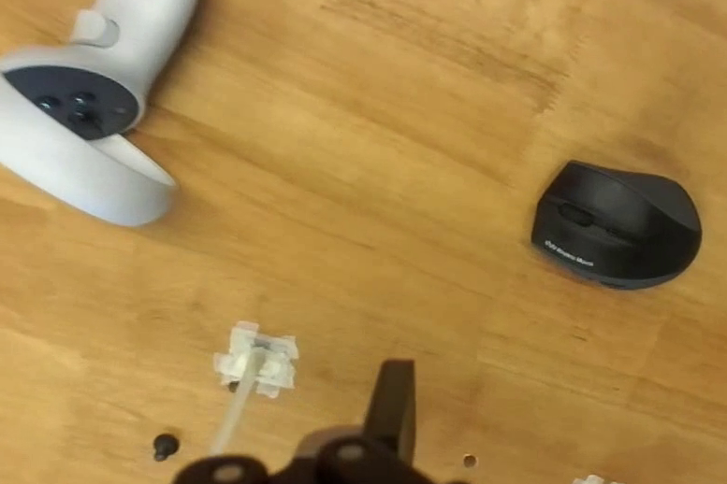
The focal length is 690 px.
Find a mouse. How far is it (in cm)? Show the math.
Pixel: (617, 230)
Edge pixels: (535, 214), (699, 242)
Apparent size = √((699 - 535)² + (242 - 214)²) = 166 px
True size ≈ 9.7 cm
Distance = focal length × true size / apparent size = 690 × 9.7 / 166 = 40.3 cm
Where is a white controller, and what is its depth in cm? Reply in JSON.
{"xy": [73, 82], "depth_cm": 31.8}
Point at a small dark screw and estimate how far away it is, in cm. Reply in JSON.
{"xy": [165, 442], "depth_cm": 42.9}
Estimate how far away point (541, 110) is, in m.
0.39
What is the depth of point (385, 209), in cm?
39.9
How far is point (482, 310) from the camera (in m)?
0.43
